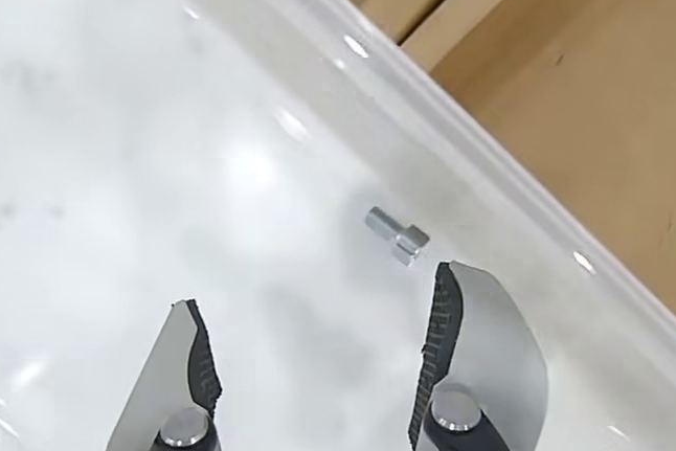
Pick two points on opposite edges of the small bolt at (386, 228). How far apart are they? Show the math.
True size ≈ 2.4 cm
Endpoints: (367, 214), (420, 252)
Size in the image = sqrt((420 - 367)^2 + (252 - 214)^2) = 65 px
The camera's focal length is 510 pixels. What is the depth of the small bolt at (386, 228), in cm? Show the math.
Distance = focal length * true size / size in the image = 510 * 2.4 / 65 = 18.8 cm
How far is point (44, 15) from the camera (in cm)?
17.7
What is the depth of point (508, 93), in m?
0.170
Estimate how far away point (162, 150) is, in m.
0.183
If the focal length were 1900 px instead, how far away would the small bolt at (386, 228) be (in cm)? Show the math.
Distance = focal length * true size / size in the image = 1900 * 2.4 / 65 = 70.2 cm
